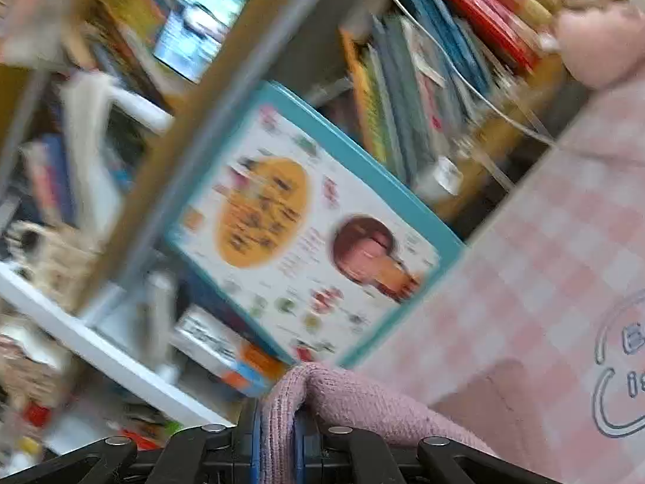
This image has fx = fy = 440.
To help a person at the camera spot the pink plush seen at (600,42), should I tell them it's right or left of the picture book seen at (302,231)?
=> right
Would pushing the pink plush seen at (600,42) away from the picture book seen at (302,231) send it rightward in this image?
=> yes
